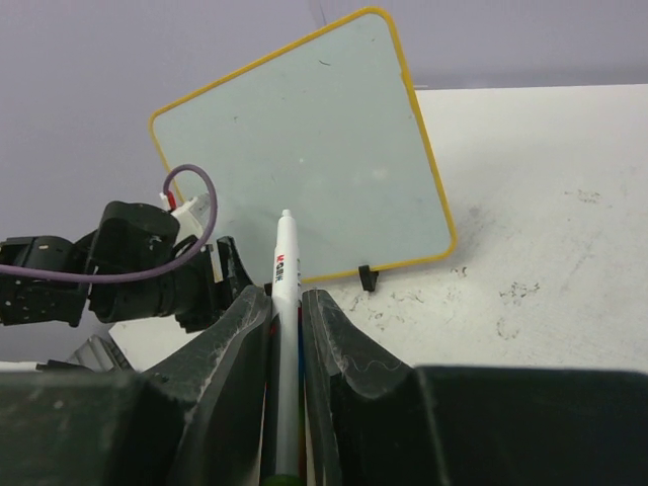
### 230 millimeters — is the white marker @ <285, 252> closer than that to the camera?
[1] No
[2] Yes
[2] Yes

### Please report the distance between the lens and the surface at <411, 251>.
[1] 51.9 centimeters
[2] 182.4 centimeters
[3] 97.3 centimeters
[1] 51.9 centimeters

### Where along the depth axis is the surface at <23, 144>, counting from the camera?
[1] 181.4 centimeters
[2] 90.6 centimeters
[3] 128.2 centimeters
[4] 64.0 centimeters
[4] 64.0 centimeters

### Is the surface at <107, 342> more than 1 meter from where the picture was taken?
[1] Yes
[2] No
[2] No

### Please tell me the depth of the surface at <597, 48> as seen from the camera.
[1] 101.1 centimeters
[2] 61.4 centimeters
[2] 61.4 centimeters

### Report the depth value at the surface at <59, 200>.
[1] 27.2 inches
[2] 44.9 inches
[1] 27.2 inches

